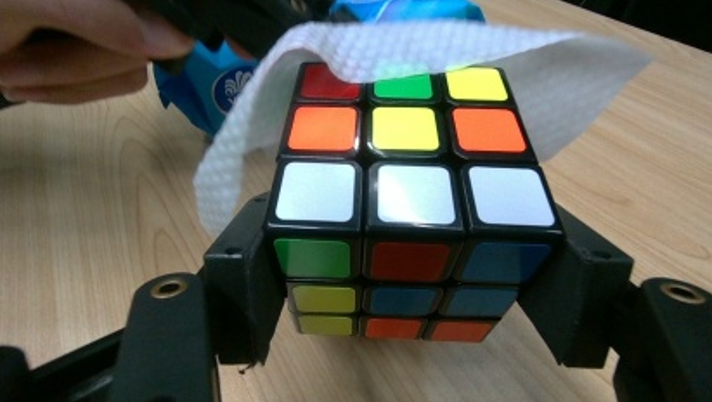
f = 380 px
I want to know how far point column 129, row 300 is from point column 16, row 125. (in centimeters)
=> Approximately 18.1 centimetres.
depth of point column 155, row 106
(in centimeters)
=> Approximately 26.8 centimetres.
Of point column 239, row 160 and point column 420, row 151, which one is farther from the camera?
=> Point column 239, row 160.
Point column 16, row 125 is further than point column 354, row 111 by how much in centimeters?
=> Approximately 16.5 centimetres.
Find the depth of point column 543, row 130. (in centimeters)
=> Approximately 12.3 centimetres.
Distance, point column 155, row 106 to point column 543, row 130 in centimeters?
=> Approximately 25.5 centimetres.
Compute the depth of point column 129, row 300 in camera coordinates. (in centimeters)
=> Approximately 16.2 centimetres.
